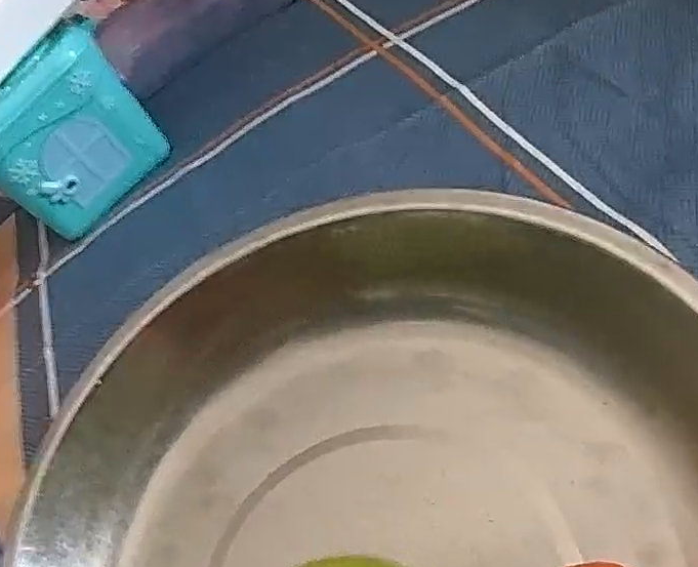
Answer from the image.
The distance from the camera to the point at (x=10, y=5) is 22.0 centimetres.
Measured from the camera, the point at (x=366, y=325) is 19.4 centimetres away.
When the point at (x=344, y=18) and the point at (x=441, y=479) are compared by distance to the camera, the closer is the point at (x=441, y=479).
Of the point at (x=29, y=4) and the point at (x=488, y=483), the shallower in depth is the point at (x=488, y=483).
